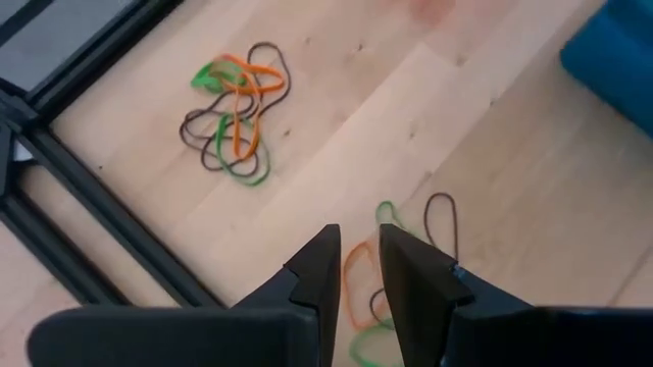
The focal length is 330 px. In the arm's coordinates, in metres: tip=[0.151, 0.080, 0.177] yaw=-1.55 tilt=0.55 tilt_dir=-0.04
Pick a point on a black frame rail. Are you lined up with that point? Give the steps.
Black frame rail: at (31, 108)
Spot straight below the gripper: (334, 250)
Gap right in the picture ≈ -0.268 m
Gap up in the picture ≈ 0.124 m
Picture right, in the arm's axes = (cos(yaw), sin(yaw)) = (cos(-1.55), sin(-1.55)) = (0.021, -1.000)
Picture up, in the arm's axes = (-sin(yaw), cos(yaw)) = (1.000, 0.021)
Move = gap right × picture right + gap up × picture up = -0.268 × (0.021, -1.000) + 0.124 × (1.000, 0.021) = (0.118, 0.271) m
Goal = tip + move = (0.151, 0.080) + (0.118, 0.271) = (0.269, 0.351) m
Length of the move = √(0.118² + 0.271²) = 0.296 m
Lined up (within 0.02 m)? 0.296 ≥ 0.02, so no
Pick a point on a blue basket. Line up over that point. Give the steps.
Blue basket: at (606, 56)
Spot straight below the gripper: (334, 250)
Gap right in the picture ≈ 0.229 m
Gap up in the picture ≈ 0.159 m
Picture right, in the arm's axes = (cos(yaw), sin(yaw)) = (cos(-1.55), sin(-1.55)) = (0.021, -1.000)
Picture up, in the arm's axes = (-sin(yaw), cos(yaw)) = (1.000, 0.021)
Move = gap right × picture right + gap up × picture up = 0.229 × (0.021, -1.000) + 0.159 × (1.000, 0.021) = (0.164, -0.226) m
Goal = tip + move = (0.151, 0.080) + (0.164, -0.226) = (0.315, -0.146) m
Length of the move = √(0.164² + (-0.226)²) = 0.279 m
Lined up before moving (within 0.02 m)? 0.279 ≥ 0.02, so no
